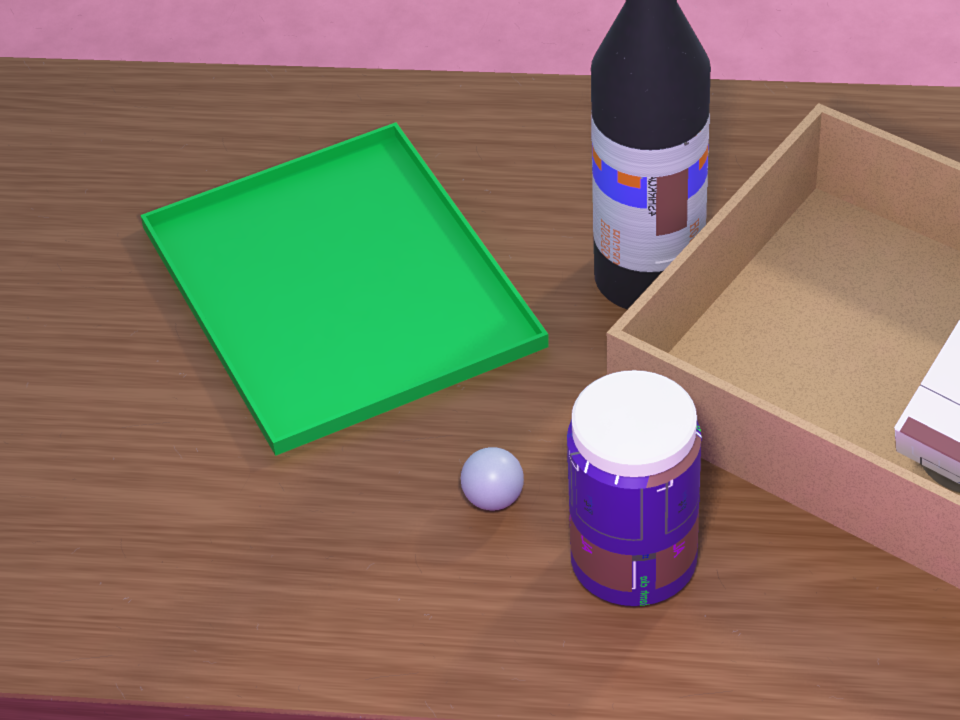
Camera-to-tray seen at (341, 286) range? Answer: 5.5 feet
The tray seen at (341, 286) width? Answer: 0.7 feet
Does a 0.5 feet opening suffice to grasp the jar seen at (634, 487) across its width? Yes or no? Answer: yes
